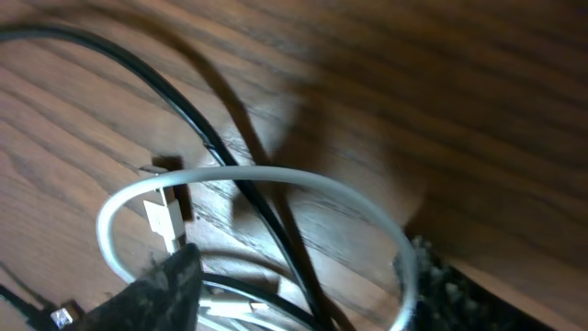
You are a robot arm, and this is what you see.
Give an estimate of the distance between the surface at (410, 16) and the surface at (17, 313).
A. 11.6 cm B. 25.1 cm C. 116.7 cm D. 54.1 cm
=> B.
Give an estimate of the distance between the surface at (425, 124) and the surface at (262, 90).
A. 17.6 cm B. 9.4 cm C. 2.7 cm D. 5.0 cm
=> D.
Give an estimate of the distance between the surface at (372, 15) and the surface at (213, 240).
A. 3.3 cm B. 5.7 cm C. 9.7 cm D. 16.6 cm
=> C.
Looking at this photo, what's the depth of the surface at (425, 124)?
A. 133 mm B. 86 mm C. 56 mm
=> B.
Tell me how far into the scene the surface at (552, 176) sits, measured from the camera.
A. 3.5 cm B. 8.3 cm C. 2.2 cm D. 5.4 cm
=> B.
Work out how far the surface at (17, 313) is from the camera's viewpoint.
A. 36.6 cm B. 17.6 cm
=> B.
